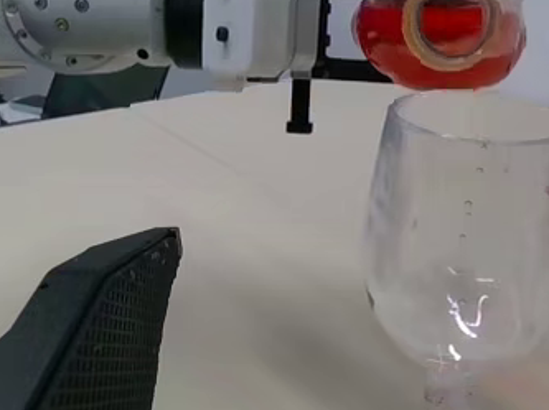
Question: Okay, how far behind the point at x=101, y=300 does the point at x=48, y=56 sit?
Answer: about 8.0 inches

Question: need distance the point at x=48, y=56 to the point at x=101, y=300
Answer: about 9.0 inches

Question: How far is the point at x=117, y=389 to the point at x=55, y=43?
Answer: about 8.9 inches

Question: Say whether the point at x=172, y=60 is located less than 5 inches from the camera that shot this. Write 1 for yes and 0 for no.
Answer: 0

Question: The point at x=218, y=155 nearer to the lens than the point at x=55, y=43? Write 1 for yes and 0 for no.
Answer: 0

